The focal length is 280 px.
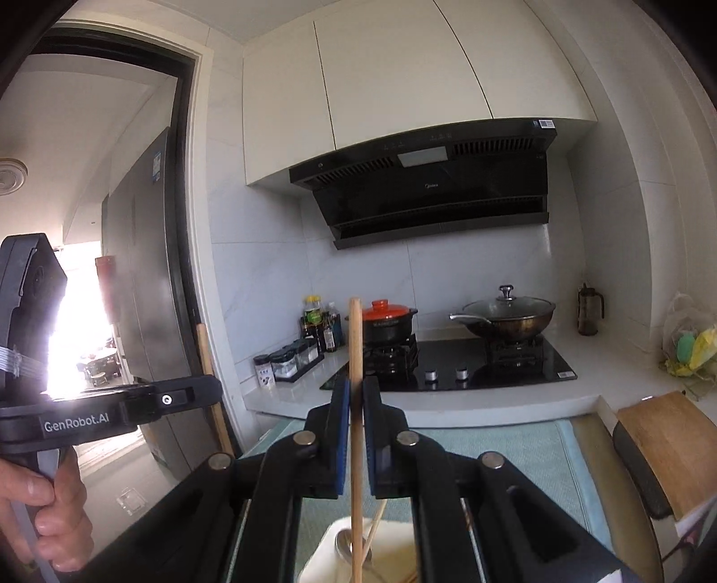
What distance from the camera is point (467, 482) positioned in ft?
0.21

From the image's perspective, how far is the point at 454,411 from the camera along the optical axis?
1.895 feet

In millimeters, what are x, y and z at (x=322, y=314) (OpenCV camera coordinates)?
(-140, 18, 1200)

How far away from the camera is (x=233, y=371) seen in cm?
80.8

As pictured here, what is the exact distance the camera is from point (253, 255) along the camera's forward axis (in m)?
0.95

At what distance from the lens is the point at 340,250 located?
1236 millimetres

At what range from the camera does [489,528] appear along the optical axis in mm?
46

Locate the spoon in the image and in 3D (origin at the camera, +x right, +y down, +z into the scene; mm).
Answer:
[345,545], at (-10, 285, 243)

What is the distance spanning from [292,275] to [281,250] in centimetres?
12.4

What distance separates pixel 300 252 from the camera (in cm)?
124.2

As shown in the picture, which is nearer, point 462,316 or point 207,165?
point 462,316

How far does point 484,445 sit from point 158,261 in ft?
3.78

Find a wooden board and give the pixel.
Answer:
(663,449)

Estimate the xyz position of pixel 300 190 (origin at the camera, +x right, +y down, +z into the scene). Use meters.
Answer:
(-0.243, -0.534, 1.135)

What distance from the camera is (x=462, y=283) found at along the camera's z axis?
1070 mm

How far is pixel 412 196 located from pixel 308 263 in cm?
60.9

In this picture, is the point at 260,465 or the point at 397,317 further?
the point at 397,317

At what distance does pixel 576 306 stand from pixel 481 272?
1.526ft

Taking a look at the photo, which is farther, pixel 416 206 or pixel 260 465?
pixel 416 206
